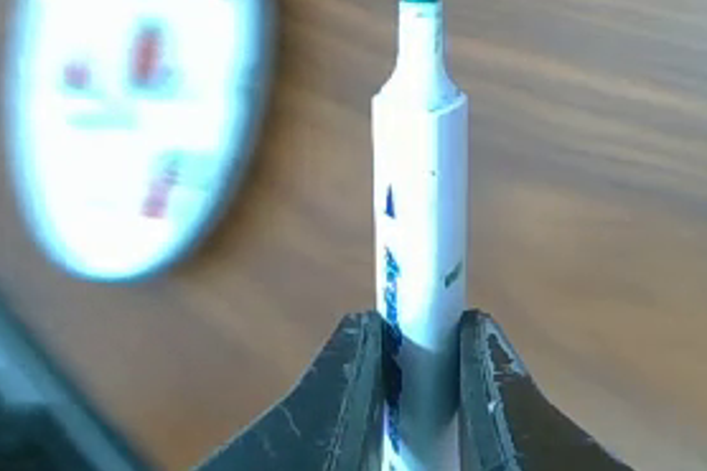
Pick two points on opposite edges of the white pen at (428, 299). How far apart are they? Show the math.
Actual span ≈ 1.2 cm
Edge pixels: (377, 299), (464, 299)
Span in pixels = 464 − 377 = 87 px
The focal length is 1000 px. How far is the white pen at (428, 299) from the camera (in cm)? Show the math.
Distance from the camera = focal length × actual span ÷ span in pixels = 1000 × 1.2 ÷ 87 = 13.8 cm
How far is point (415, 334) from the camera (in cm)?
13.7
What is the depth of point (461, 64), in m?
0.349
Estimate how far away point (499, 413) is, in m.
0.102
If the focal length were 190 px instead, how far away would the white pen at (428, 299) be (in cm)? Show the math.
Distance from the camera = focal length × actual span ÷ span in pixels = 190 × 1.2 ÷ 87 = 2.6 cm
